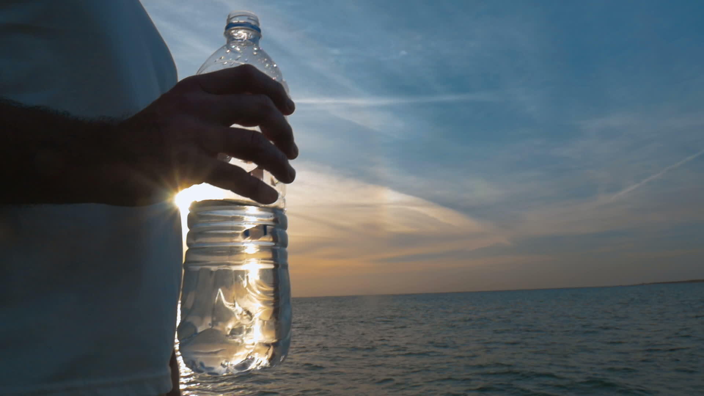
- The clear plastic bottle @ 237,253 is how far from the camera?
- I'd say 0.478 metres.
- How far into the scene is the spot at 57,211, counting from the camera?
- About 0.333 metres.
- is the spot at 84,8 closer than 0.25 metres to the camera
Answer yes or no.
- No.
